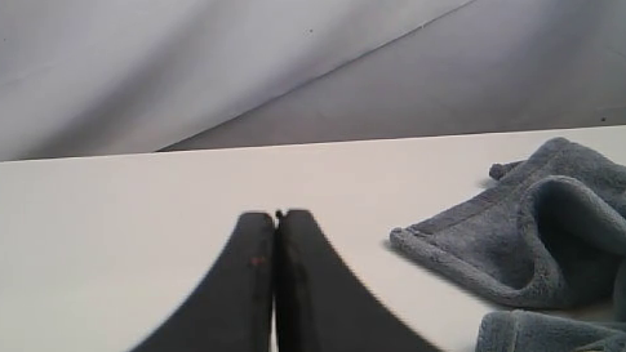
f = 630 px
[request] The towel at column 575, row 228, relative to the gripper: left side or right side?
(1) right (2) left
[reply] (1)
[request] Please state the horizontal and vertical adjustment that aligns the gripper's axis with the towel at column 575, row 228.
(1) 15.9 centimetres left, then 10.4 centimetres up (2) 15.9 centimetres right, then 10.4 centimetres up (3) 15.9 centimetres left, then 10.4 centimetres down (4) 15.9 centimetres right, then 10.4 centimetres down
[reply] (4)
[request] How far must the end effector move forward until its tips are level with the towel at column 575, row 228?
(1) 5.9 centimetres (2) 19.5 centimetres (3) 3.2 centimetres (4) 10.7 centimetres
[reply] (2)
